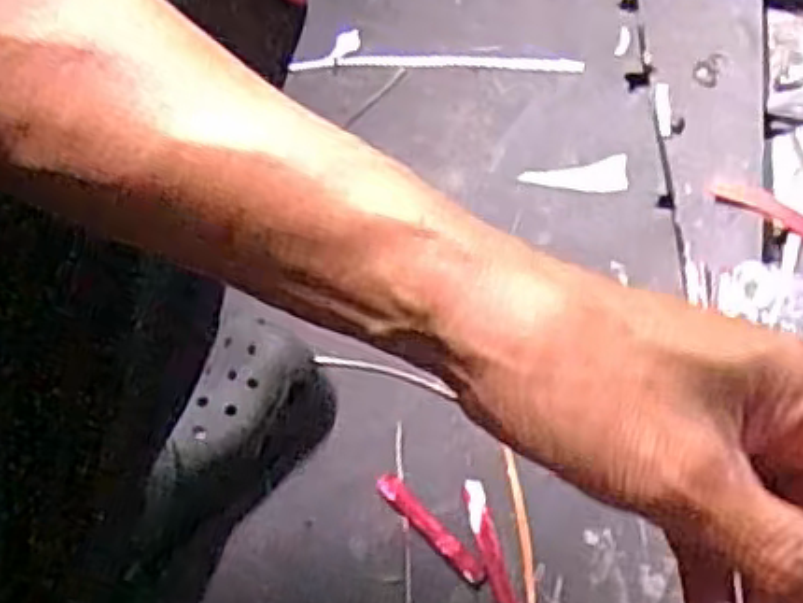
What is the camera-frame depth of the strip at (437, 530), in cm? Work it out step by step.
Edges: (380, 477), (481, 585)
Real span across the view ≈ 8.9 cm
Apparent span = √((481 − 380)² + (585 − 477)²) = 148 px
Focal length ≈ 1080 px
Distance from the camera = focal length × real span ÷ apparent span = 1080 × 8.9 ÷ 148 = 64.9 cm
